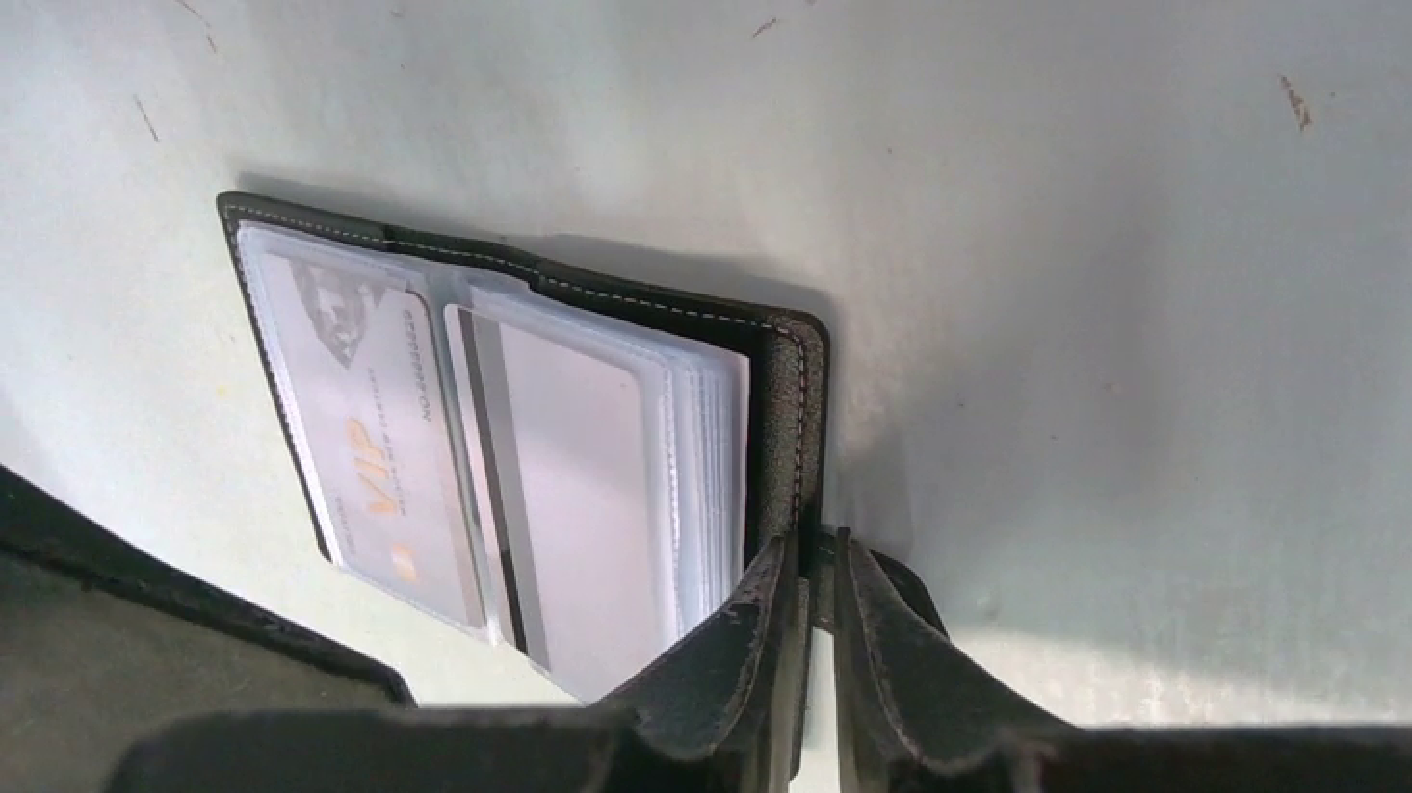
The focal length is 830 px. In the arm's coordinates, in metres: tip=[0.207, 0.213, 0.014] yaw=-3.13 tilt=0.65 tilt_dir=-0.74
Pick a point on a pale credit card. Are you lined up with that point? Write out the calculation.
Pale credit card: pixel (343, 318)
Going straight down, the gripper lands at: (829, 542)
Error right in the picture ≈ -0.112 m
Error up in the picture ≈ 0.029 m
Picture right, in the arm's axes = (cos(yaw), sin(yaw)) = (cos(-3.13), sin(-3.13)) = (-1.000, -0.012)
Picture up, in the arm's axes = (-sin(yaw), cos(yaw)) = (0.012, -1.000)
Move = error right · picture right + error up · picture up = -0.112 · (-1.000, -0.012) + 0.029 · (0.012, -1.000) = (0.112, -0.028) m
Goal = tip + move = (0.207, 0.213) + (0.112, -0.028) = (0.319, 0.185) m
Distance to move = √(0.112² + (-0.028)²) = 0.115 m
Lined up (within 0.02 m)? 0.115 ≥ 0.02, so no
